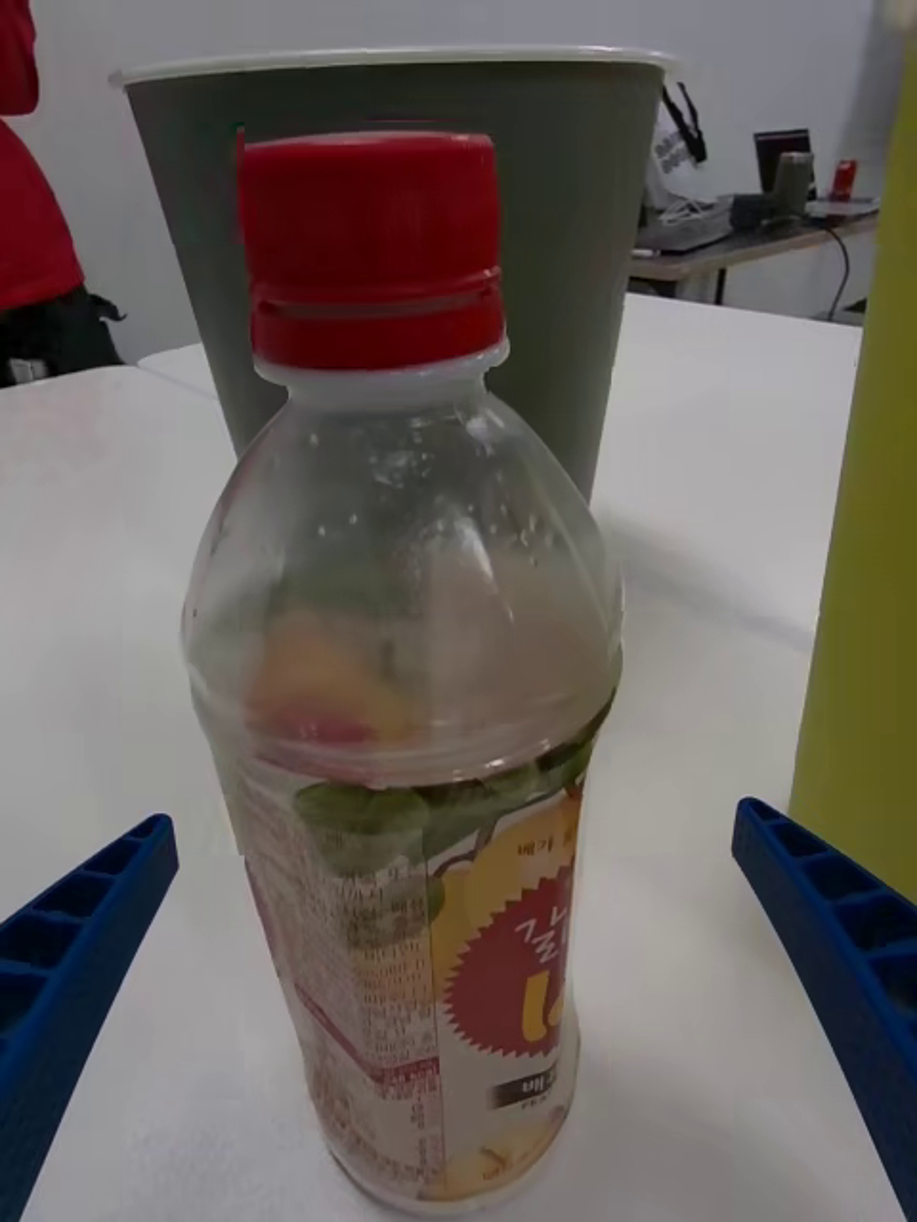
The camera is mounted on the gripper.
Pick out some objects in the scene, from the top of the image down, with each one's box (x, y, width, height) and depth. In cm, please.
gray tumbler: [118, 48, 551, 448]; 22.5 cm
yellow-green cylinder: [791, 48, 126, 853]; 19.0 cm
white bag: [646, 84, 70, 128]; 242.6 cm
plastic bottle: [183, 134, 438, 1077]; 9.3 cm
red can: [829, 160, 29, 42]; 255.1 cm

